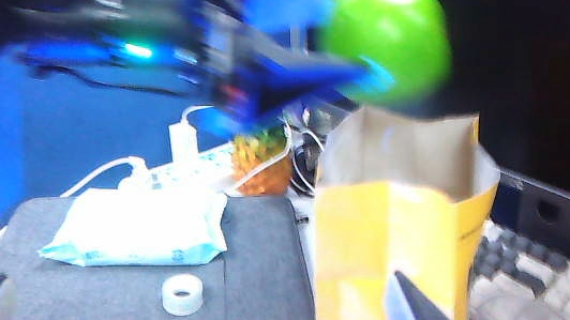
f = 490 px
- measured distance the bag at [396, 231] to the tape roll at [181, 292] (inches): 14
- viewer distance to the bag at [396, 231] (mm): 296
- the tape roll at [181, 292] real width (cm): 5
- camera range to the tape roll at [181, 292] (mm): 575
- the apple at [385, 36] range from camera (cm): 29
